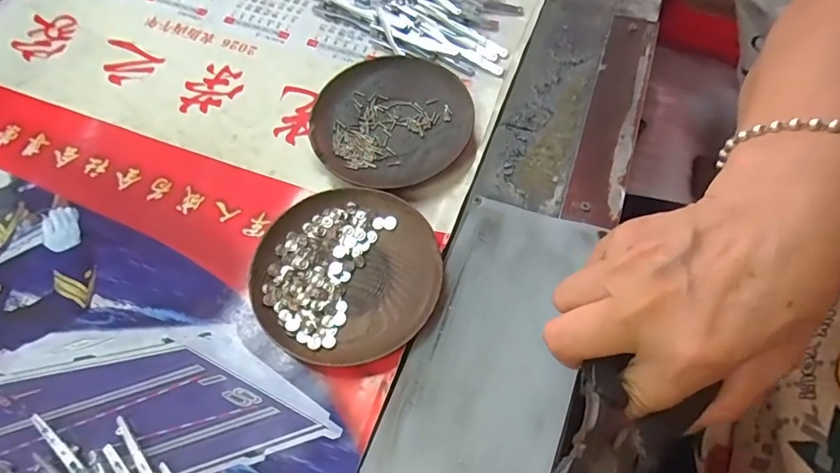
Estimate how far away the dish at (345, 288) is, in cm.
30.8
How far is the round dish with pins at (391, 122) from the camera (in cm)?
36.1
